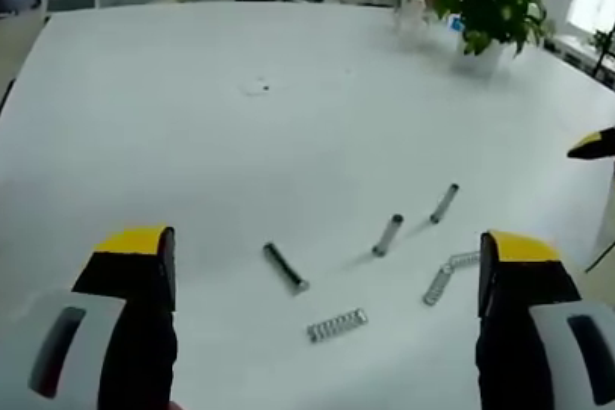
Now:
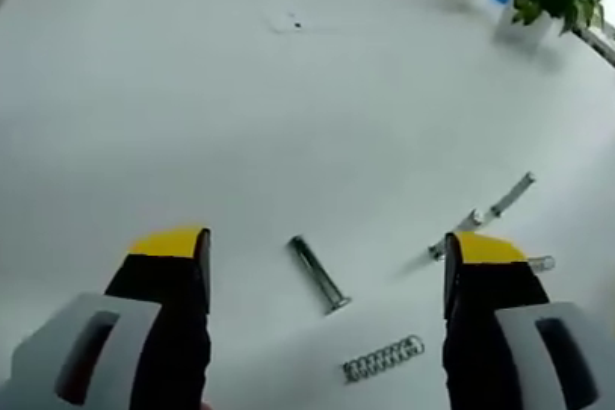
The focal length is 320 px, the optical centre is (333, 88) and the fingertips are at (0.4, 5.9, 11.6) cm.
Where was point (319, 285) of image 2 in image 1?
[289, 275]
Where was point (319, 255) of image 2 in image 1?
[286, 254]
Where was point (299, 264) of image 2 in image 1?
[272, 262]
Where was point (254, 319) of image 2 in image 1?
[234, 309]
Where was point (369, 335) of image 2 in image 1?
[326, 308]
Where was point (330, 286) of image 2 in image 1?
[297, 276]
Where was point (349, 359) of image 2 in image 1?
[311, 323]
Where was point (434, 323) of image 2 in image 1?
[378, 302]
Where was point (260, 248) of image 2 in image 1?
[239, 254]
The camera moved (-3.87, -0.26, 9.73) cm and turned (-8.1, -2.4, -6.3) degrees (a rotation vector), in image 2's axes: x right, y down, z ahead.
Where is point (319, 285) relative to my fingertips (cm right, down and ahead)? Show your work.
In image 1: (289, 275)
Lens distortion: large, but it mostly cancels out here
With the camera's turn undone = (289, 275) rotated by (8.1, 2.4, 6.3) degrees = (289, 213)
Disparity in y = 213 − 285 = -72 px
Pixels from centre = 213 − 88 = 125 px
Depth = (focal length × move down − pixels from centre × move ahead) / disparity = (320 × (-0.26) − 125 × 9.73) / (-72) = (-83.2 − 1216.25) / (-72) = -1299.45 / (-72) = 18.0 cm
Right of the camera ≈ -0.9 cm
Down from the camera ≈ 12.8 cm
From the fingertips = (right, down, depth) − fingertips = (-0.9, 12.8, 18.0) − (0.4, 5.9, 11.6) = (-1.3, 6.9, 6.4) cm
Is that point where the fingertips would close? no
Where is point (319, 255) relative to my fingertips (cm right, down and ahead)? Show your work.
In image 1: (286, 254)
Lens distortion: too large to triangulate
Depth ≈ 20.6 cm
Right of the camera ≈ -1.0 cm
Down from the camera ≈ 11.9 cm
From the fingertips = (right, down, depth) − fingertips = (-1.0, 11.9, 20.6) − (0.4, 5.9, 11.6) = (-1.4, 6.0, 9.0) cm
Is that point where the fingertips would close? no
